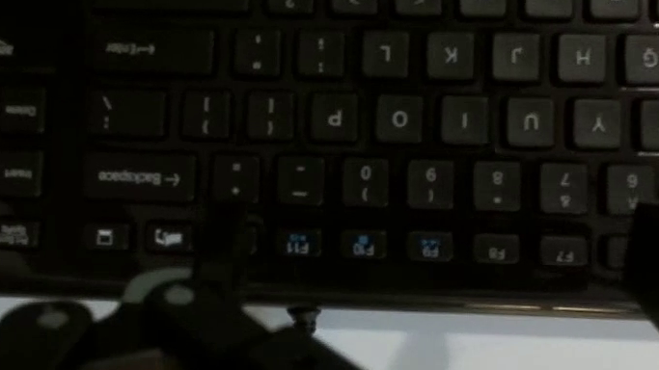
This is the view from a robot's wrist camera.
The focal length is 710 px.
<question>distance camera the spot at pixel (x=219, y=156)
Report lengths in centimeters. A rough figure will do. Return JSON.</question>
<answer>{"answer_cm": 21}</answer>
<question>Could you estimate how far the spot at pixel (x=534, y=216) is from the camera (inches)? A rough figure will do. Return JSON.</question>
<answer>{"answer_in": 8}</answer>
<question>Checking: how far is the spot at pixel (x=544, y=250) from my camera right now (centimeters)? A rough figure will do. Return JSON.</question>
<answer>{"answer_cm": 21}</answer>
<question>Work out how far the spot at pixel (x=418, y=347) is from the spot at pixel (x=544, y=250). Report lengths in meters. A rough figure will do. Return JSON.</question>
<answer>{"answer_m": 0.05}</answer>
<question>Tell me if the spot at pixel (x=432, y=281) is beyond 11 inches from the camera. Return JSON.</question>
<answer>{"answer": false}</answer>
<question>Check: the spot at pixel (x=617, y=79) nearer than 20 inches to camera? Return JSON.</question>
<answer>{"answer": true}</answer>
